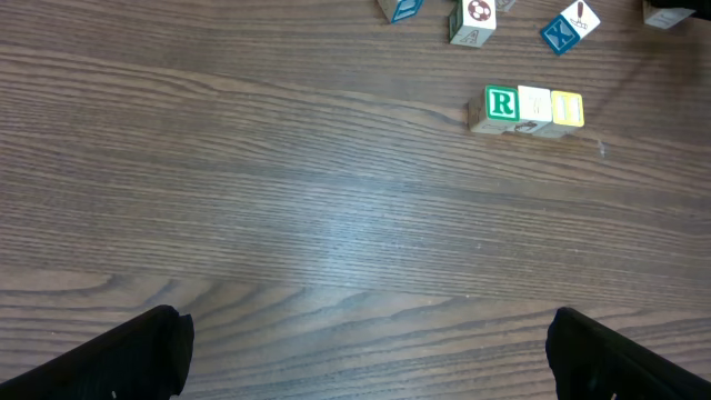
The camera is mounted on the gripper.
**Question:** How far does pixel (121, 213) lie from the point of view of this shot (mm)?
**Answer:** 259 mm

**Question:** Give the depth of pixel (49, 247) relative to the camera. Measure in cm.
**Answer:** 24.7 cm

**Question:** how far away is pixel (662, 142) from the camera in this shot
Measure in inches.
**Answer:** 13.9 in

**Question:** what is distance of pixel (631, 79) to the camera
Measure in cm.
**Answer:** 36.1 cm

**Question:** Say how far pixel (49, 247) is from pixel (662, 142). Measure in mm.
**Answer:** 534 mm

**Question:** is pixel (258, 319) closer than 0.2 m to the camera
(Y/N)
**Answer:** N

